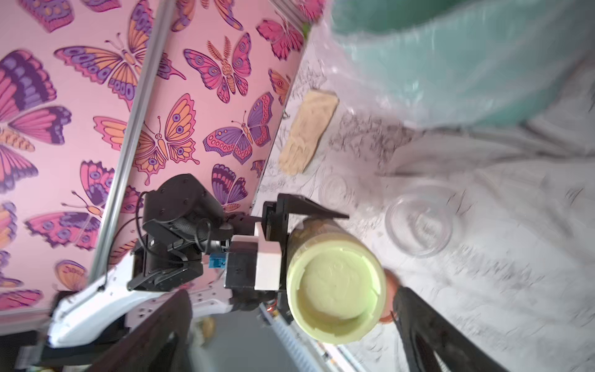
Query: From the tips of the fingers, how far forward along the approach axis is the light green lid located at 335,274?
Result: The fingertips would come level with the light green lid located at 335,274 after a forward move of 0.053 meters.
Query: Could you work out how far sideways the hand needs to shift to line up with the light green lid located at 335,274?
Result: Relative to the jaws, the side-to-side position of the light green lid located at 335,274 is 0.032 meters to the right.
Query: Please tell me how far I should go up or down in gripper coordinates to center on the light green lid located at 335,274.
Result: The up/down move of the end effector in its own frame that lines it up with the light green lid located at 335,274 is 0.044 meters down.
